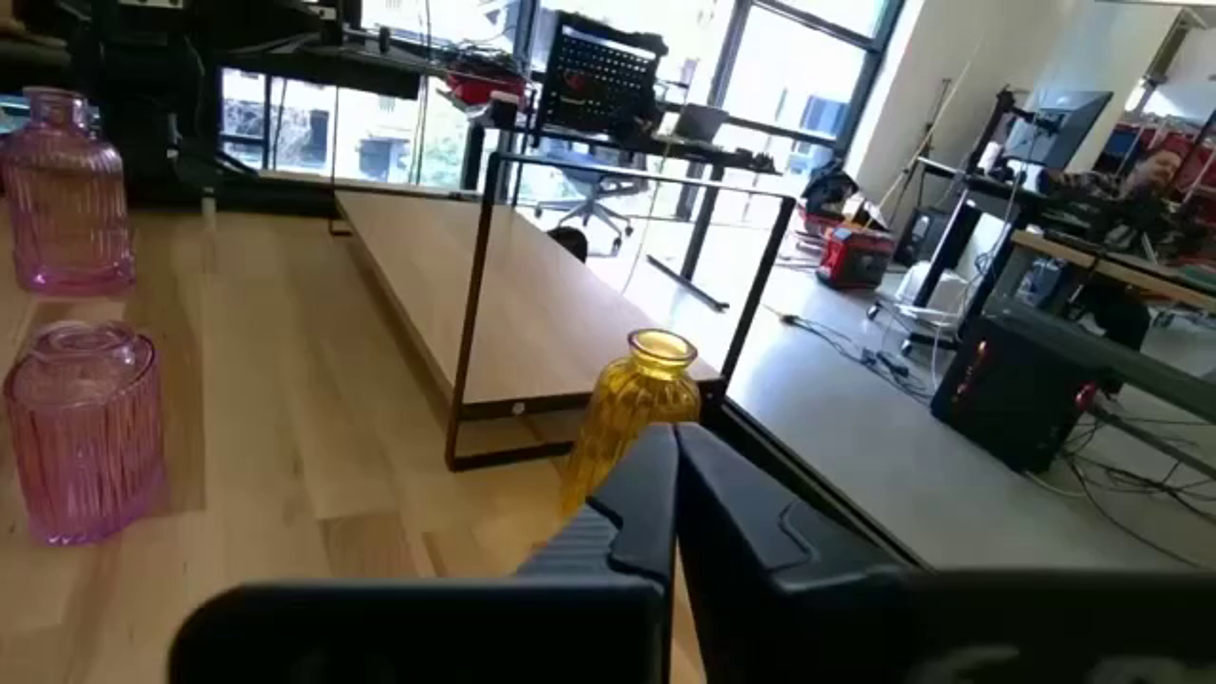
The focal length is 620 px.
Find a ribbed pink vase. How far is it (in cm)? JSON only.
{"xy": [82, 386], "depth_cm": 23.7}
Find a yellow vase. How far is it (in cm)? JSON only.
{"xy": [643, 396], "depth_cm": 30.5}
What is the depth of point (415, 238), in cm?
55.8
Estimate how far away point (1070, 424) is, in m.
2.449
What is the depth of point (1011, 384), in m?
2.576
